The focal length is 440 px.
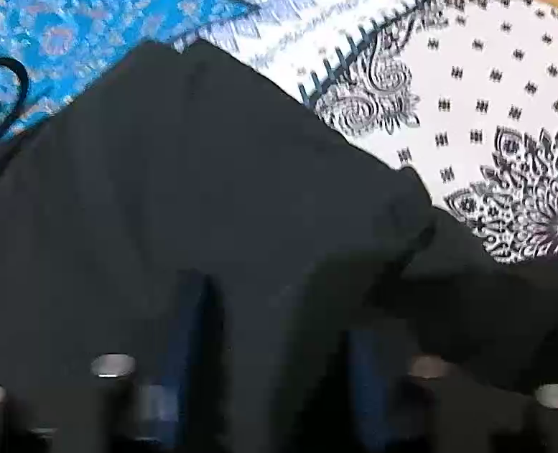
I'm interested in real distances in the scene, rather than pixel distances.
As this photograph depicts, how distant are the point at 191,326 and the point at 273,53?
0.630 ft

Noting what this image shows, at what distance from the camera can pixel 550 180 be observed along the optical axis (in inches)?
6.58

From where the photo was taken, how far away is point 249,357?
110 millimetres

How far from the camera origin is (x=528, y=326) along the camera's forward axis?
0.11m

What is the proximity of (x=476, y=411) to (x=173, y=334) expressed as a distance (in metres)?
0.06

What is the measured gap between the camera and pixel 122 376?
3.13 inches

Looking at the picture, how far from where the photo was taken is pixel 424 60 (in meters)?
0.20

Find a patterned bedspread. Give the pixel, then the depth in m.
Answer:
[521,84], 0.183 m

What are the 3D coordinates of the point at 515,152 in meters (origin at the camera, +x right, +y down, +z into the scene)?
(0.107, -0.031, 0.176)

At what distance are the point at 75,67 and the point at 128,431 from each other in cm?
27.6

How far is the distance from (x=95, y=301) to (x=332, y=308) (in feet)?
0.25

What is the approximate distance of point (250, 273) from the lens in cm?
12.2

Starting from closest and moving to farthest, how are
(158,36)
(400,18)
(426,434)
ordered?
(426,434)
(400,18)
(158,36)

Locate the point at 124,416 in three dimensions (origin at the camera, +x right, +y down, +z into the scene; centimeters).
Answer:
(-2.8, 3.5, 7.2)

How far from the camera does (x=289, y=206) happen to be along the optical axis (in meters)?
0.13

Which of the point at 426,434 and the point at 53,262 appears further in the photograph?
the point at 53,262

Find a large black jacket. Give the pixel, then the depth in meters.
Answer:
[140,213], 0.145 meters

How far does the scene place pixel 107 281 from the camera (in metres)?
0.14

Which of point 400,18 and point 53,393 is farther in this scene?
point 400,18
